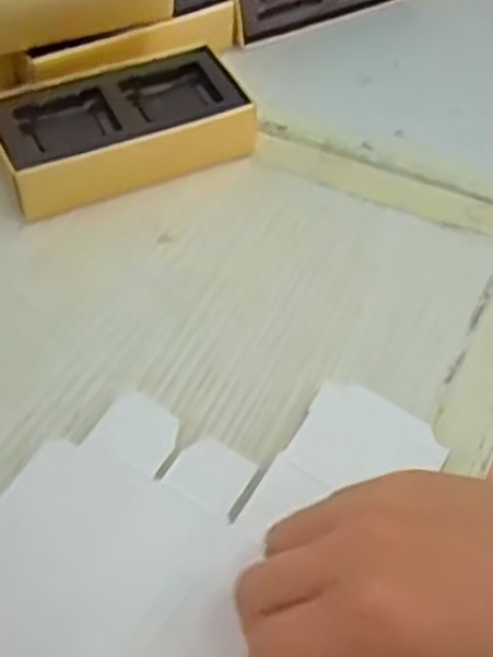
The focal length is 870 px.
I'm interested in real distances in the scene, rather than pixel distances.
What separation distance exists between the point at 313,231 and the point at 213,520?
0.14m

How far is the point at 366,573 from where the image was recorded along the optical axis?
22.7cm

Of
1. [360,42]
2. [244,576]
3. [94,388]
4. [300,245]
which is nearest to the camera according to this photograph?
[244,576]

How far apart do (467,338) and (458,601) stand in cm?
15.4

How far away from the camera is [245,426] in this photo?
1.066 ft

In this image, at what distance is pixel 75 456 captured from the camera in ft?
1.03

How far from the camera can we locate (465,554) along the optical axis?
22.6cm

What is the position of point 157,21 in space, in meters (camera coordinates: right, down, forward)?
(-0.045, -0.155, 0.435)

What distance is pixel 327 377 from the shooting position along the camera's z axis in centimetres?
33.6

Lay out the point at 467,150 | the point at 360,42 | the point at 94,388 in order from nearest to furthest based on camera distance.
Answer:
the point at 94,388 < the point at 467,150 < the point at 360,42

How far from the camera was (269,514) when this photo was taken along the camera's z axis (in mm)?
304

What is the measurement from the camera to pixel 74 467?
1.021ft

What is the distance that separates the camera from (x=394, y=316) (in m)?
0.36

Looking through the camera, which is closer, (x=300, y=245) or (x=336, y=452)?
(x=336, y=452)

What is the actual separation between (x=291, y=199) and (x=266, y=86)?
90mm

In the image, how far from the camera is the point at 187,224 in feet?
1.28

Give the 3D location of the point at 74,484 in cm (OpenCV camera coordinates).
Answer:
(-5.9, 5.4, 30.8)

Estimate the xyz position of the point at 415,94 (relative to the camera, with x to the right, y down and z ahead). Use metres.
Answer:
(0.089, -0.123, 0.452)

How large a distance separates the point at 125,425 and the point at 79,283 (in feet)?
0.26

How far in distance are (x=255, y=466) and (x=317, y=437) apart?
0.085 ft

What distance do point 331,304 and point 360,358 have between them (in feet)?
0.10

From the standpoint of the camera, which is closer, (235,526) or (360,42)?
(235,526)

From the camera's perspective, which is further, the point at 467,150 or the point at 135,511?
the point at 467,150
